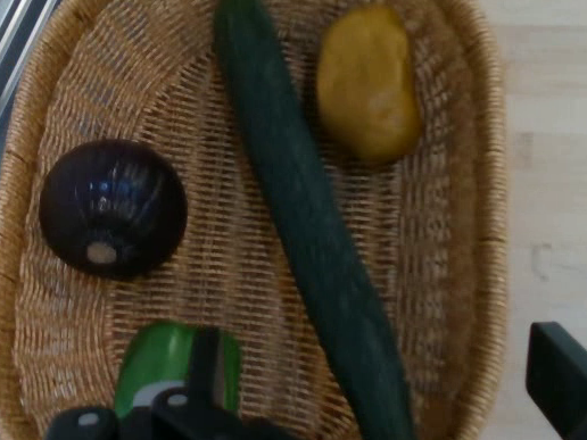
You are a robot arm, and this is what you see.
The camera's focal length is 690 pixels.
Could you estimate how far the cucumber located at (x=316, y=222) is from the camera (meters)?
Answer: 0.357 meters
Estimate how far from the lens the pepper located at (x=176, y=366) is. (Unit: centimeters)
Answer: 33.4 centimeters
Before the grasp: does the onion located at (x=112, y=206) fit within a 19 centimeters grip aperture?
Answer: yes
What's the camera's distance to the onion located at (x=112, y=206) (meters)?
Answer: 0.356 meters
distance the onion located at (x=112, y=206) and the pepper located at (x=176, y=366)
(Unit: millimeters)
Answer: 89 millimeters
